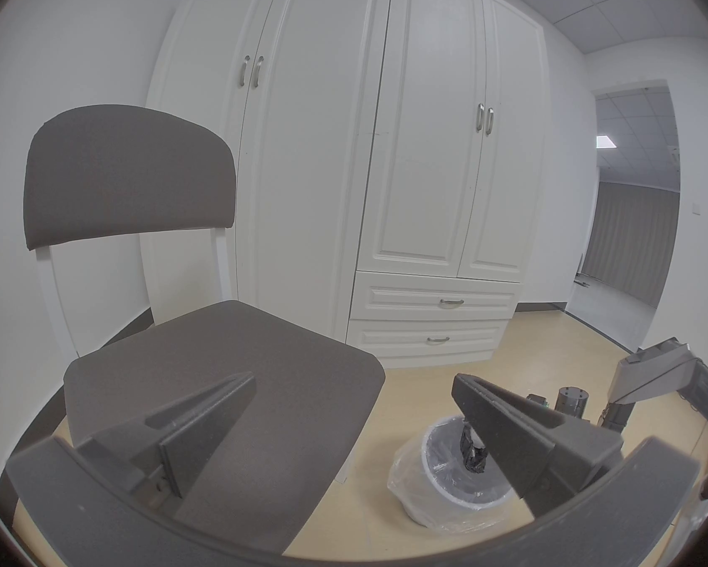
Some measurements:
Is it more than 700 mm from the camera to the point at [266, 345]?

No.

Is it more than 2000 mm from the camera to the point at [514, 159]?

No.

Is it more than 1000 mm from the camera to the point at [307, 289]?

No.

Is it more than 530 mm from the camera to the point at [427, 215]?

Yes.

